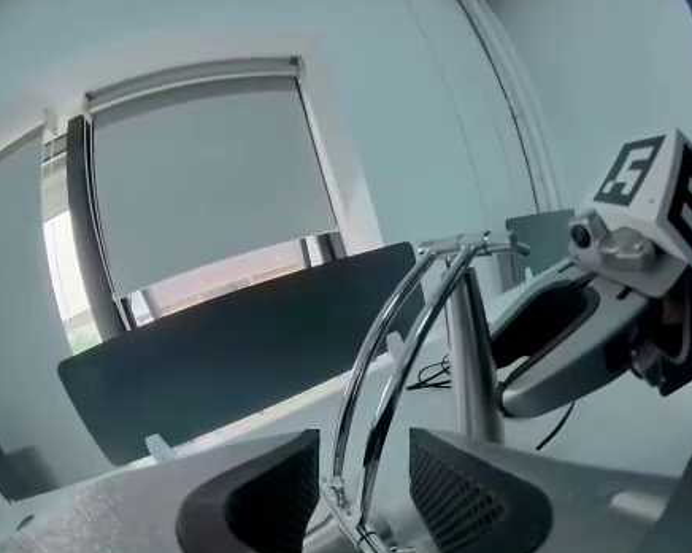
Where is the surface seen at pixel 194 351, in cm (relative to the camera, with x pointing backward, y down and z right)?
(-39.4, 12.8, -28.1)

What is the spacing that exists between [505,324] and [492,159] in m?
1.08

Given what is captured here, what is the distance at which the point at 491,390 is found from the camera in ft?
0.39

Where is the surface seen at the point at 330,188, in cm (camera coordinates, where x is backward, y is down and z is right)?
(-80.3, -29.6, -5.3)

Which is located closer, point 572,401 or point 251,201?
point 572,401

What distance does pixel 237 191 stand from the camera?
699 millimetres

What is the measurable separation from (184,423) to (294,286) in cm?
34.7

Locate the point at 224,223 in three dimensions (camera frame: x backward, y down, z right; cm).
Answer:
(-68.1, -16.1, -35.4)

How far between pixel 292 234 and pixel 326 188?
19.8cm

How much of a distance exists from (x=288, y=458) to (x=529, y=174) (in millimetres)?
1548

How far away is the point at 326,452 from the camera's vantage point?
0.31 meters

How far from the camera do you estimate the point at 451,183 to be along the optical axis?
78.4 cm

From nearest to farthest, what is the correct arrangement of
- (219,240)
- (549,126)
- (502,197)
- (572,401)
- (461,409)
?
(572,401), (461,409), (219,240), (502,197), (549,126)

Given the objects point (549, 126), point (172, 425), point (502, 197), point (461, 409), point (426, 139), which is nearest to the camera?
point (461, 409)

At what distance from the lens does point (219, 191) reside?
2.228 ft

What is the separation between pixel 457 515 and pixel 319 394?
47.4 cm

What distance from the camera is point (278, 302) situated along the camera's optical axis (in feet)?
1.50

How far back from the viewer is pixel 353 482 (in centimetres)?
22.8

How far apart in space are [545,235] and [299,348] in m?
1.09

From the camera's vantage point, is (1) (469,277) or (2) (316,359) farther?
(2) (316,359)

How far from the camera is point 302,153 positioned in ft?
2.57

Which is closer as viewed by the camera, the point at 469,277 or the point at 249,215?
the point at 469,277

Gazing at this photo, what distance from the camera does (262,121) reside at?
2.414ft
